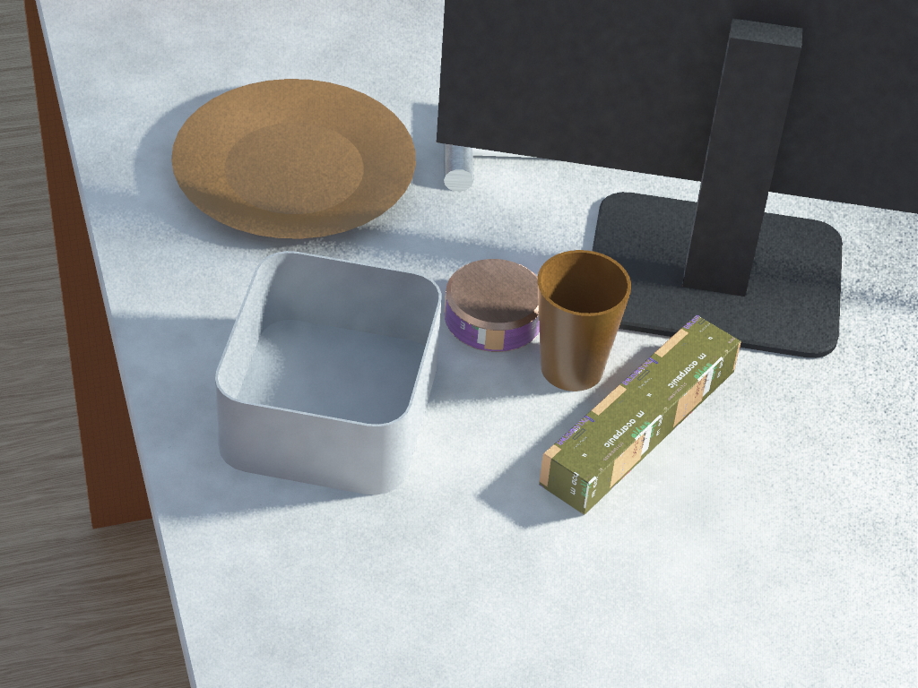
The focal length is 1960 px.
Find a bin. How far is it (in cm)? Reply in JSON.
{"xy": [328, 368], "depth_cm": 162.1}
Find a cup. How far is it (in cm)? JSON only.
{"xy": [575, 334], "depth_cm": 156.2}
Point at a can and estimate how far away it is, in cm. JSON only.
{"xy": [493, 305], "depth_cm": 163.7}
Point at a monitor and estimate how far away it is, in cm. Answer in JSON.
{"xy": [710, 124], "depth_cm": 160.3}
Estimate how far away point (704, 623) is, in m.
1.466
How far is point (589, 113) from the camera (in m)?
1.615
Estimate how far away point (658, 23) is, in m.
1.540
